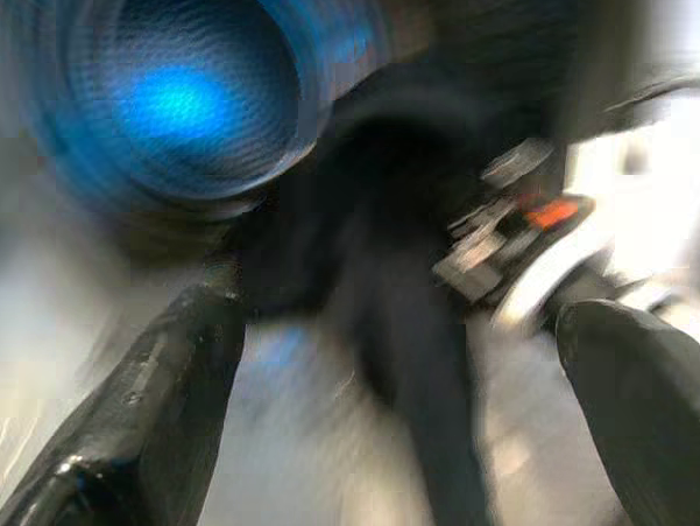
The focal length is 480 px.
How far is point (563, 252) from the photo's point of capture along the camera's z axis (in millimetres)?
204

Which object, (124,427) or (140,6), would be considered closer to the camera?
(124,427)

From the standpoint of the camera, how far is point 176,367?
0.216ft

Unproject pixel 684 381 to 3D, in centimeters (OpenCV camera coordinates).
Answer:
(4.7, 1.7, 6.4)

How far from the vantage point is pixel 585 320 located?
0.09 m

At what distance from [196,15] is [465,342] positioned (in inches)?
25.05

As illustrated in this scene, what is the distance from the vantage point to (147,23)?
25.20 inches

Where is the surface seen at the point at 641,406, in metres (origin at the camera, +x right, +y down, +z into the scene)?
(0.045, 0.022, 0.071)

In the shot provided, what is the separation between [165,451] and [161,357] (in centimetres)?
1.3

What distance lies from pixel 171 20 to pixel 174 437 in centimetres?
71.9

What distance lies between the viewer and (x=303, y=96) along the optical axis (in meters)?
0.64

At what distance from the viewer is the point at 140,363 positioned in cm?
6.6

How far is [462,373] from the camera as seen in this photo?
217 millimetres

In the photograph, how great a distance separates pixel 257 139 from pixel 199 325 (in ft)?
2.03

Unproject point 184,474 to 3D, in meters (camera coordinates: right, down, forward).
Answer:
(-0.024, 0.030, 0.067)

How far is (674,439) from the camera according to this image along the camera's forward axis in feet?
0.21

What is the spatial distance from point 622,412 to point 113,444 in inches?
3.02

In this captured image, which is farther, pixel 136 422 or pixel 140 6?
pixel 140 6

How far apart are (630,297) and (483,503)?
0.11 m

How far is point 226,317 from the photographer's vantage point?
0.287 feet
